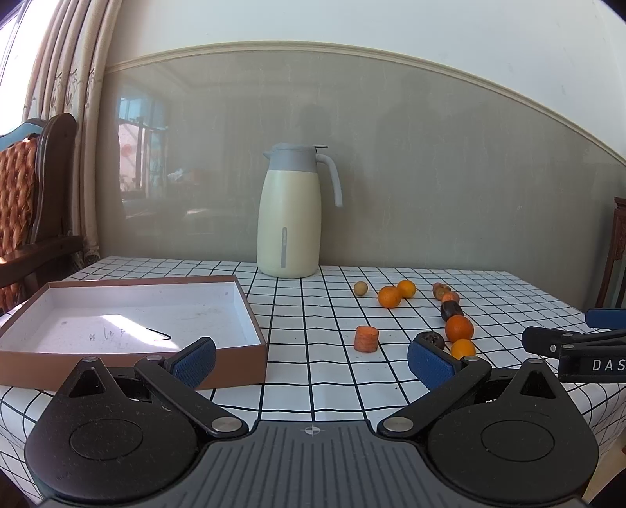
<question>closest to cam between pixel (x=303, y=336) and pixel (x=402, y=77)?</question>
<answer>pixel (x=303, y=336)</answer>
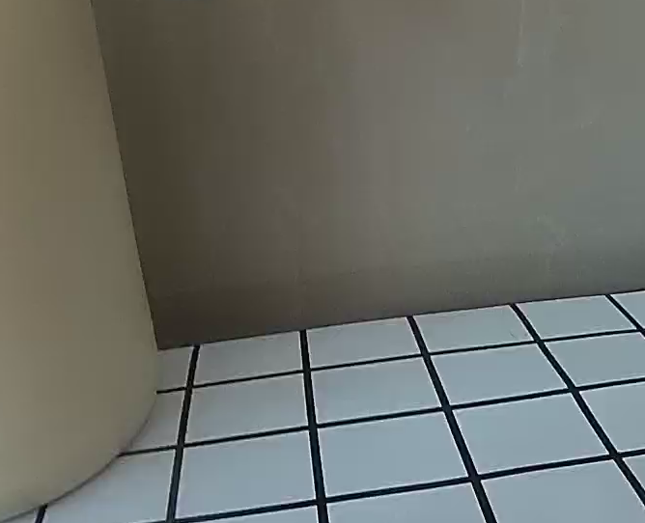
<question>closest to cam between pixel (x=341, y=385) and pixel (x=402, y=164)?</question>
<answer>pixel (x=341, y=385)</answer>
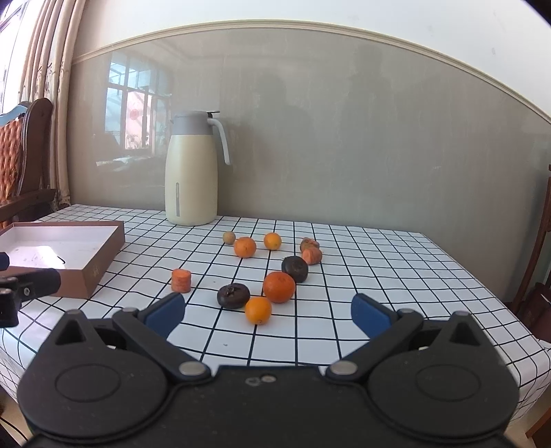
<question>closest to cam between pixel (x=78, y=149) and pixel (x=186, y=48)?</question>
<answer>pixel (x=186, y=48)</answer>
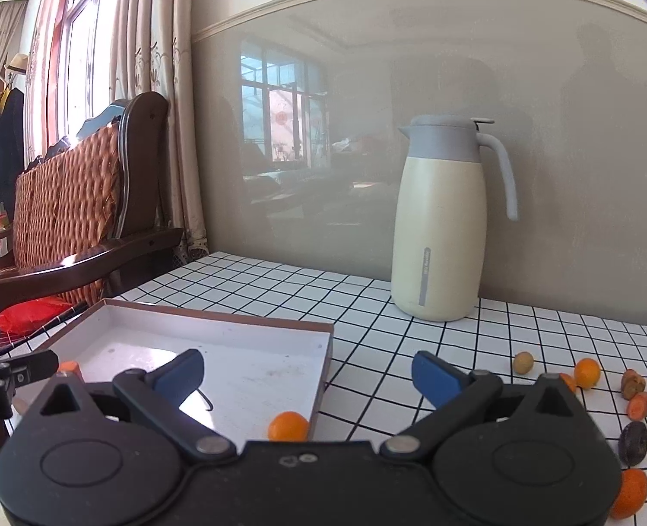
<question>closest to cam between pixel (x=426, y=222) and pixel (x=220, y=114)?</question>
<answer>pixel (x=426, y=222)</answer>
